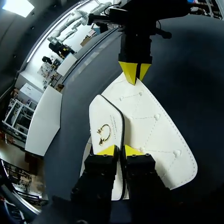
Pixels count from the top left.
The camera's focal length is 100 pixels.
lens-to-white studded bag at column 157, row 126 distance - 10.4cm.
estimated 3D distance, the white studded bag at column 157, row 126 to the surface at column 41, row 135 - 53.1cm.
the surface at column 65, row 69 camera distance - 127.9cm.
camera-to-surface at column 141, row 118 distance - 12.4cm.
